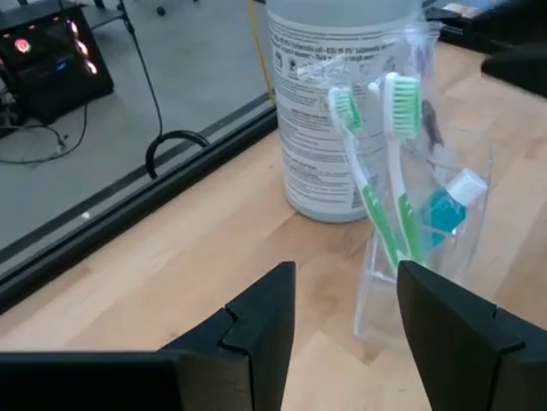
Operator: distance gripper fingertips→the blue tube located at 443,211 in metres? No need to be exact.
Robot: 0.19 m
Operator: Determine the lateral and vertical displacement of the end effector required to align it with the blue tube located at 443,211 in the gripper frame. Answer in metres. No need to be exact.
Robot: right by 0.09 m / down by 0.04 m
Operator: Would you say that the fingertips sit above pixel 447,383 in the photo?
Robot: yes
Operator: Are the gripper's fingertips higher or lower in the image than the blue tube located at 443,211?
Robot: lower
